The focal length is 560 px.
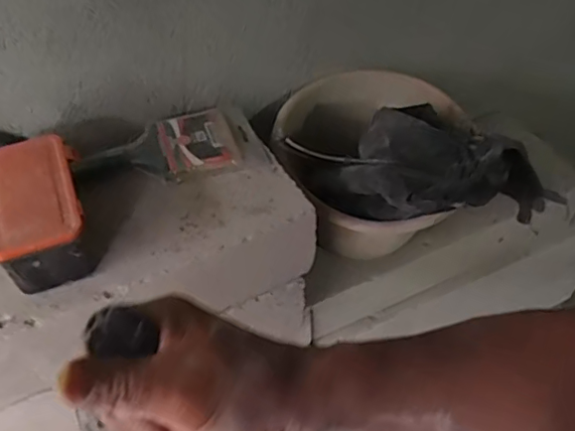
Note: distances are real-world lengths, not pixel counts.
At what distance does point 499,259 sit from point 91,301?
64.9cm

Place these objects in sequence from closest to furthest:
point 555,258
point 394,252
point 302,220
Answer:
1. point 302,220
2. point 394,252
3. point 555,258

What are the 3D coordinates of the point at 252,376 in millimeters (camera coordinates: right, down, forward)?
(-17, 81, 281)

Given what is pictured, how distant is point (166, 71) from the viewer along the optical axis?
64.7cm

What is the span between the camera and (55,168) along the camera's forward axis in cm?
51.7

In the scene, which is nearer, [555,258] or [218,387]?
[218,387]

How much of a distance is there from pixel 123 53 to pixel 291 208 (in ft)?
0.824

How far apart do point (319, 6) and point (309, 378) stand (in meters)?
0.990

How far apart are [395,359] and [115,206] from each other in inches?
13.75

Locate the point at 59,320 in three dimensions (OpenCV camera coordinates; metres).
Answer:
(-0.202, 0.093, 0.489)

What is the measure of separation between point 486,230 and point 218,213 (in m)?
0.447

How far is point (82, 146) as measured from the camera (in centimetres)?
65.5

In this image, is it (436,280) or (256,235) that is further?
(436,280)

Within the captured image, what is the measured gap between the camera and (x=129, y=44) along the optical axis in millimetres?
602

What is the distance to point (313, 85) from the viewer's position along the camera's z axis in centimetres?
73.6

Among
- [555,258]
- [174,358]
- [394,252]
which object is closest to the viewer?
[174,358]

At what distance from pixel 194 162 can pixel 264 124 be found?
0.191 metres

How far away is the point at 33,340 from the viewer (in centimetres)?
48.7

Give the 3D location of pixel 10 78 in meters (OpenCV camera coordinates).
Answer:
(-0.285, -0.140, 0.566)

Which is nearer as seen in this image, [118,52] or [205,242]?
[205,242]

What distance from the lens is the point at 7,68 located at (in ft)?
1.827

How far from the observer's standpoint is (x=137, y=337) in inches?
10.87

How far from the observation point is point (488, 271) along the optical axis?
35.99 inches
